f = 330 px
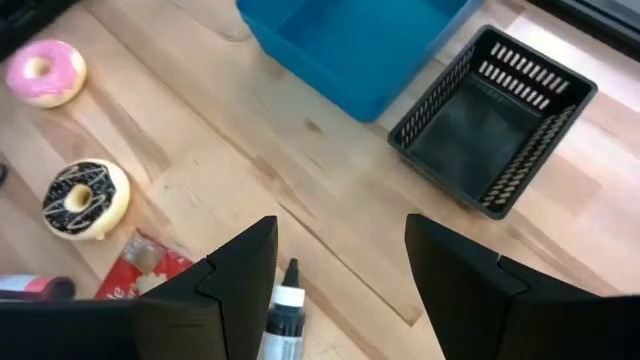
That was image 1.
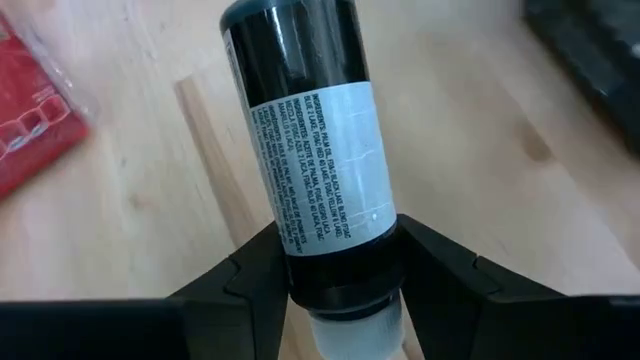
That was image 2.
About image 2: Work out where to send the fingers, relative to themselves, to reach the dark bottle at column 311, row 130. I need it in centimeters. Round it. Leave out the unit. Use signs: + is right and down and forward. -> -1, -4, -2
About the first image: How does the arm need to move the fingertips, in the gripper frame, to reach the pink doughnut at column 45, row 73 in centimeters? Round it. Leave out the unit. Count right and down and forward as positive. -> -33, -4, 30
